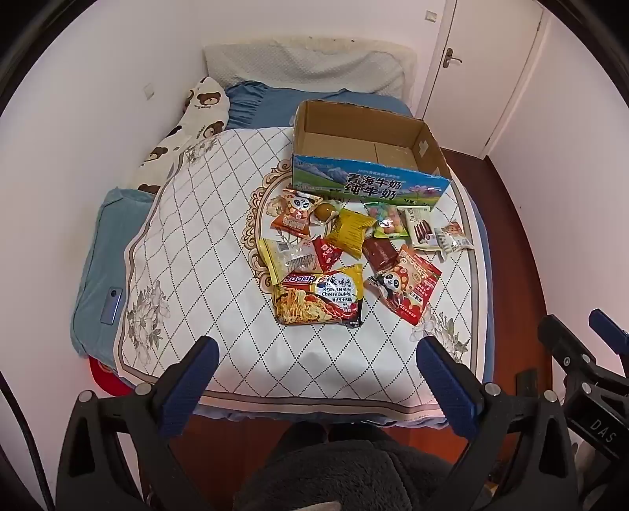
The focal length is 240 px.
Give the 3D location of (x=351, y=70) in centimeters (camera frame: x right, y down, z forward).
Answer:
(23.5, -134.5, 122.0)

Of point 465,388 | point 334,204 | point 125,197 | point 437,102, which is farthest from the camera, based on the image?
point 437,102

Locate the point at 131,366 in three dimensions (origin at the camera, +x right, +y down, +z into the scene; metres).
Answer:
(-0.332, 0.177, 0.306)

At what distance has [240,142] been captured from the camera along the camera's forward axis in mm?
495

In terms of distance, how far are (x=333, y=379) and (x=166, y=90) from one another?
1.590 m

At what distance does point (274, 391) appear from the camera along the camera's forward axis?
31.1cm

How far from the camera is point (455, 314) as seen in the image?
0.352m

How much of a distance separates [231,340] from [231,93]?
5.572 ft

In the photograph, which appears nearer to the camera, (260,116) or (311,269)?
(311,269)

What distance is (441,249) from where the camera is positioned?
0.387 metres

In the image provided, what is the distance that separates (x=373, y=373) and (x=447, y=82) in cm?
205.0

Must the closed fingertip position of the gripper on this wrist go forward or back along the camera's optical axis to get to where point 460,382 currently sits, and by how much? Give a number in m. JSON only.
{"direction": "back", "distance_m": 0.057}

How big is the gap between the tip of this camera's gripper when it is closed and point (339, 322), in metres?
0.216

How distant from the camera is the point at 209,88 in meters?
1.076

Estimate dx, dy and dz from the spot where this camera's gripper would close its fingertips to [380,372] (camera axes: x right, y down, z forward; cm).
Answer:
(9.1, 11.7, 18.3)

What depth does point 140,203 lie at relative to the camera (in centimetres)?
73.8

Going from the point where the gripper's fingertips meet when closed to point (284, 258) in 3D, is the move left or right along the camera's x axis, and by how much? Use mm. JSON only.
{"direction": "left", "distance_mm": 49}

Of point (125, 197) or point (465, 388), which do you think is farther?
point (125, 197)

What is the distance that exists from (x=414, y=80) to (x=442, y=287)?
5.445ft

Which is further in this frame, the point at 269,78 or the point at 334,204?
the point at 269,78

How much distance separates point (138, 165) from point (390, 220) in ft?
3.966

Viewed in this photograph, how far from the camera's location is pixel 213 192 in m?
0.442

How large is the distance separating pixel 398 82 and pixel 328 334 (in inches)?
69.28

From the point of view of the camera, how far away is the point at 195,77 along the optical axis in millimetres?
1108

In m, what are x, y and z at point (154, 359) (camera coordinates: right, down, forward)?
(-0.267, 0.152, 0.308)

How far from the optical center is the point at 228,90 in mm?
1290

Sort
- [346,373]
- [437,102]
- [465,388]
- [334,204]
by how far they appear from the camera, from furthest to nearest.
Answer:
[437,102], [334,204], [346,373], [465,388]
